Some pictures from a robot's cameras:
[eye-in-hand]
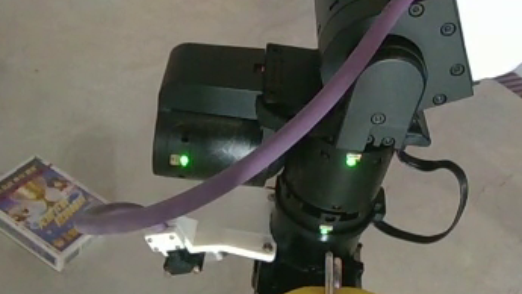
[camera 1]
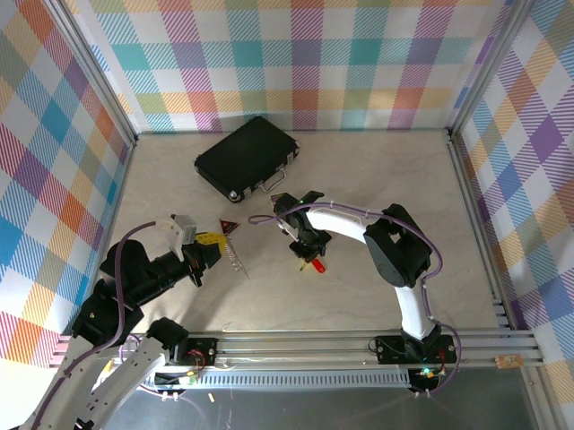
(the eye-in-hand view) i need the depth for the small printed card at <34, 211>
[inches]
Depth: 17.3 inches.
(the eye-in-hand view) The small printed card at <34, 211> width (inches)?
Close to 2.4 inches.
